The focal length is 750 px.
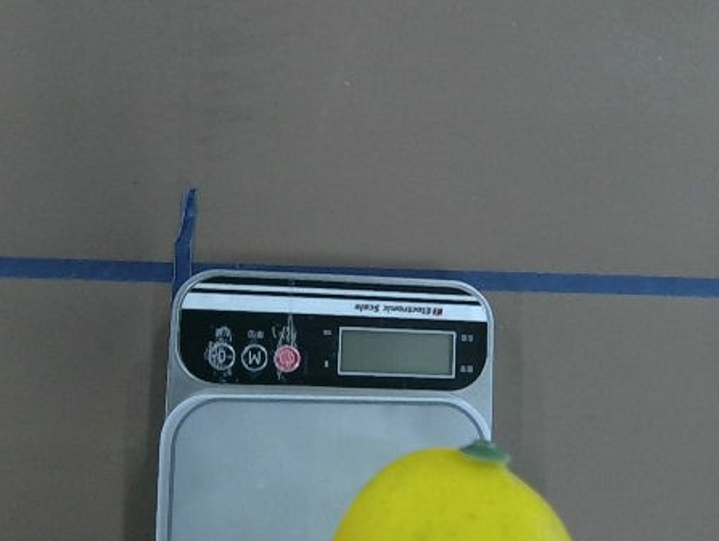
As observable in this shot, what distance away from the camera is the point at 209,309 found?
13.50 inches

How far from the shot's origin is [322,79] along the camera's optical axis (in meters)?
0.378

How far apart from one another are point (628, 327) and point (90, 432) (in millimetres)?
267

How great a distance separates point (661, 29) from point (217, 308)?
10.69 inches

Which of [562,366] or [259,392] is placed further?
[562,366]

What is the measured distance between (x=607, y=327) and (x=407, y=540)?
0.838 ft

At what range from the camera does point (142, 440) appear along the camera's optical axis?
353 mm

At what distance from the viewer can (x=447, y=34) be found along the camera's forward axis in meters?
0.386

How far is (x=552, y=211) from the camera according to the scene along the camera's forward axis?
0.379 meters

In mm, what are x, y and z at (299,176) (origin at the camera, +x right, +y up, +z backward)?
(-29, 46, -372)

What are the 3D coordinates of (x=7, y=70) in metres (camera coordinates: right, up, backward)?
(-0.167, 0.095, -0.368)

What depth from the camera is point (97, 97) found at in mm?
370

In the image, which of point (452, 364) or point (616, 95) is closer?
point (452, 364)

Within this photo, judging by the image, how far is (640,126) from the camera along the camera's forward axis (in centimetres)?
38.8

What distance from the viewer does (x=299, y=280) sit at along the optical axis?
1.141ft

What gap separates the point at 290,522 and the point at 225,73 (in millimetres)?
215

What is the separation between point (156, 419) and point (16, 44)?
7.50 inches

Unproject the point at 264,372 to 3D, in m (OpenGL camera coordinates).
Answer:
(-0.043, -0.047, -0.341)

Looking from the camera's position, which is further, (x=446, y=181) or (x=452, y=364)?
(x=446, y=181)

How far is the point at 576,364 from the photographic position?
37.1 centimetres

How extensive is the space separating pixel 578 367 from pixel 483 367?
57 millimetres
